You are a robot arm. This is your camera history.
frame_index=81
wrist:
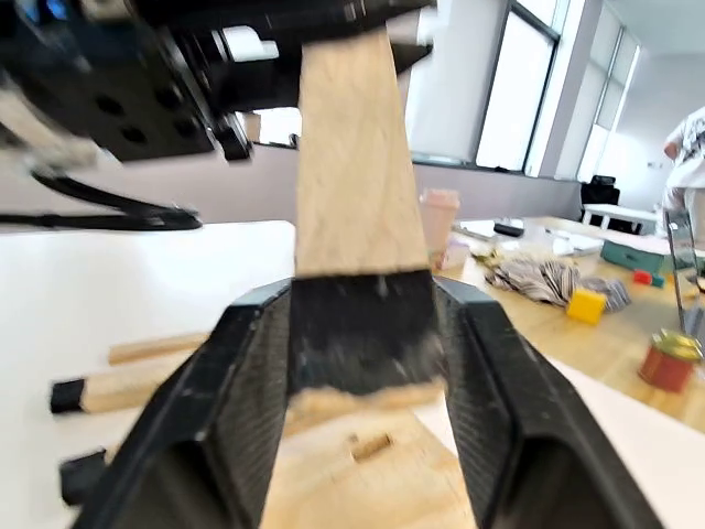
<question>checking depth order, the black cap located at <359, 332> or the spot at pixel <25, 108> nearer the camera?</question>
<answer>black cap located at <359, 332></answer>
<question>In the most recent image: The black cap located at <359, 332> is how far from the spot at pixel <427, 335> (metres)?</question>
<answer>0.018</answer>
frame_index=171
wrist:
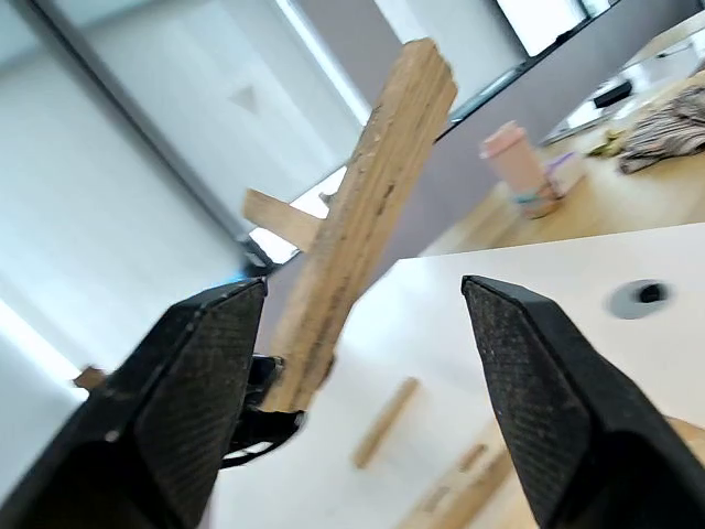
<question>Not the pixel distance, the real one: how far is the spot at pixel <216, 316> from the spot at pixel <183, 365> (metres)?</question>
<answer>0.013</answer>
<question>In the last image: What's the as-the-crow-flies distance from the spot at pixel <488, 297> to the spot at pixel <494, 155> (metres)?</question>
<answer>0.661</answer>
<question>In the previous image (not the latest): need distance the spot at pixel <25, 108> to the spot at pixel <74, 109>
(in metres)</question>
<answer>0.017</answer>
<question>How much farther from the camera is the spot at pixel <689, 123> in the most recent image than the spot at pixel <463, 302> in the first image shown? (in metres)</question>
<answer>0.422</answer>
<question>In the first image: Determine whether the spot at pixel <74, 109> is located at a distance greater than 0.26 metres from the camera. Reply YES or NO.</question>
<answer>NO</answer>
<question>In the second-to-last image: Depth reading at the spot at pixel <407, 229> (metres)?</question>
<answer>0.099</answer>
